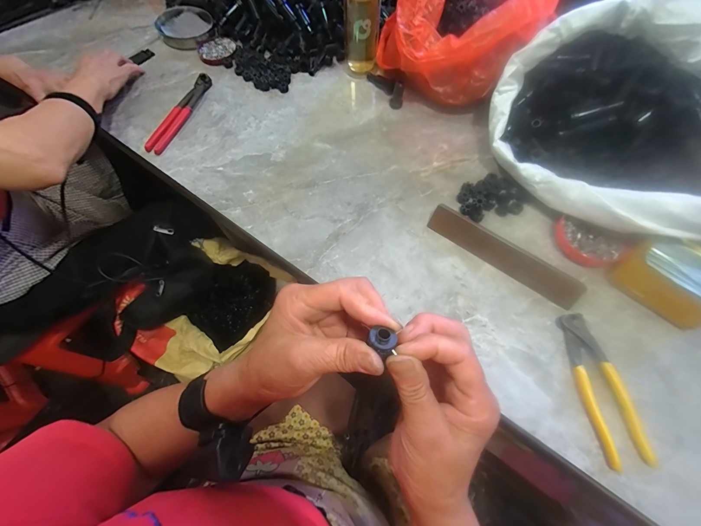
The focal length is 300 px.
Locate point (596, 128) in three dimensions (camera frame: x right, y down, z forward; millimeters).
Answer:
(361, -196, 442)

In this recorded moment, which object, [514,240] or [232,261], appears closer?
[514,240]

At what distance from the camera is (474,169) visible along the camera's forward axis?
0.510 metres

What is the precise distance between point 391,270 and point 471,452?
0.845 feet

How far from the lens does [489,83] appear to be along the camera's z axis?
520 mm

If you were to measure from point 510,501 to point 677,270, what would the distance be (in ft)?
2.939

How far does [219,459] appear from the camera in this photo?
244 millimetres

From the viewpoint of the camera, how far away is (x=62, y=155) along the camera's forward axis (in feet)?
1.321

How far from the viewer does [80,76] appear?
1.691ft

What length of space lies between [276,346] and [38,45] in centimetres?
98.5

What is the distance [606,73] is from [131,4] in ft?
3.395

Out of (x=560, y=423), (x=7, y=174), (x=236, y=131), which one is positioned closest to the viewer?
(x=560, y=423)

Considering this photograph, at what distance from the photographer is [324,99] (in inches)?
23.20

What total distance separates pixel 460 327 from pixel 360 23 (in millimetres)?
562

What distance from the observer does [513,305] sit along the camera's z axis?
405mm

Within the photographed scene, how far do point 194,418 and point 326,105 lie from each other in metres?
0.550

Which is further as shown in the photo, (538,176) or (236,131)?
(236,131)

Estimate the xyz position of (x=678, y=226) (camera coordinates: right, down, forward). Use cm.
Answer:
(39.6, -4.4, 36.5)

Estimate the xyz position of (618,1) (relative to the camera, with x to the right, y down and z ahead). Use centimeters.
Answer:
(36.2, -35.3, 40.8)

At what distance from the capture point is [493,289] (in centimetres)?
41.6

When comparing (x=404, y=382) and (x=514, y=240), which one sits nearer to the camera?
(x=404, y=382)

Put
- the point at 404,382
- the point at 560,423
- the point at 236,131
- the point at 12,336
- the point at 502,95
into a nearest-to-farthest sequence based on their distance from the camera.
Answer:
the point at 404,382
the point at 560,423
the point at 502,95
the point at 236,131
the point at 12,336

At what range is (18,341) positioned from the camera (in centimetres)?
69.6
